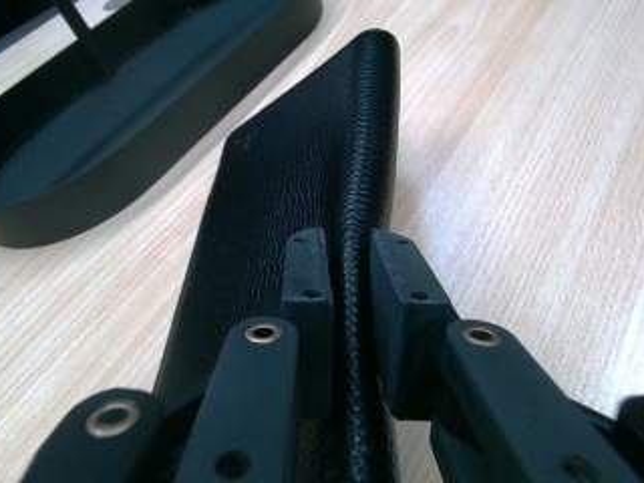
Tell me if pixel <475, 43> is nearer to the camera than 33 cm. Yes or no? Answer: yes
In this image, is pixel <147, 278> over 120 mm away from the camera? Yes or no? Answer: yes
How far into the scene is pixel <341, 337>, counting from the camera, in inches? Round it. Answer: 4 in
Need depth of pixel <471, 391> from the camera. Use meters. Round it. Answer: 0.06 m
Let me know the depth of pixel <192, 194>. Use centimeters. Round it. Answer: 23 cm
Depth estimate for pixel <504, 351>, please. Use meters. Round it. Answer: 0.07 m
